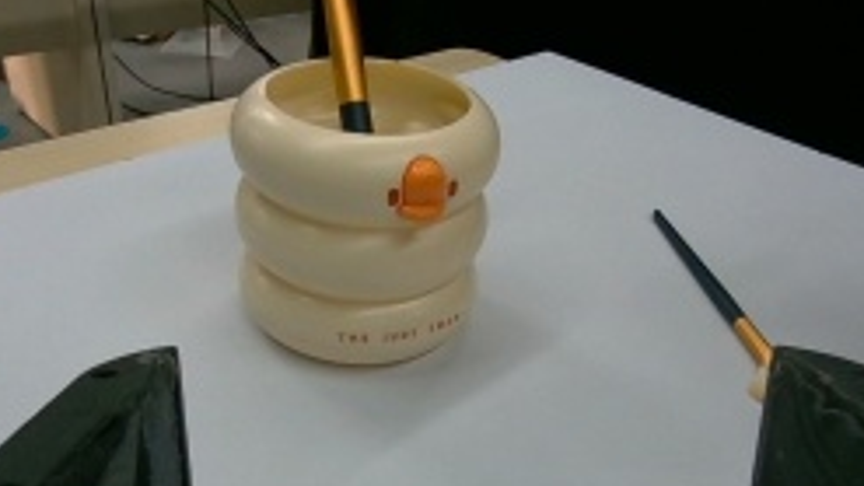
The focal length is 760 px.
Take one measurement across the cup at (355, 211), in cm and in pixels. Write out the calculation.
Actual span ~ 9.6 cm
Edges: (236, 211), (484, 211)
Span in pixels = 484 - 236 = 248 px
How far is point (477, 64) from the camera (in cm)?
69.1
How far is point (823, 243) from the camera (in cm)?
43.7
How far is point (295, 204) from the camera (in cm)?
26.9
